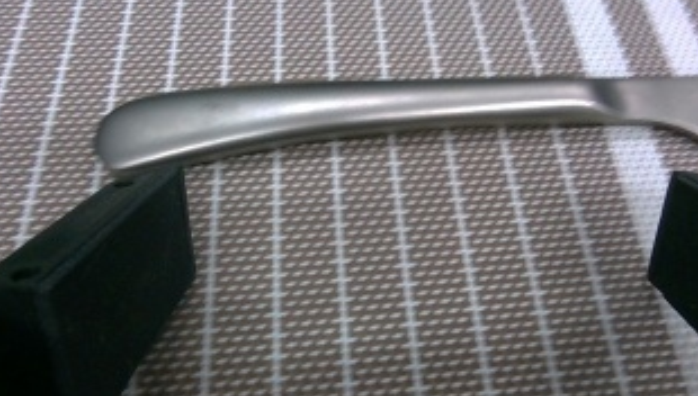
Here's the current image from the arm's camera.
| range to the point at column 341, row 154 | 108 mm. |
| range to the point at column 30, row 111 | 112 mm. |
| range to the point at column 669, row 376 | 90 mm. |
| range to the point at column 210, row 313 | 95 mm. |
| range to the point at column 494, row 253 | 99 mm. |
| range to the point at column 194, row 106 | 106 mm. |
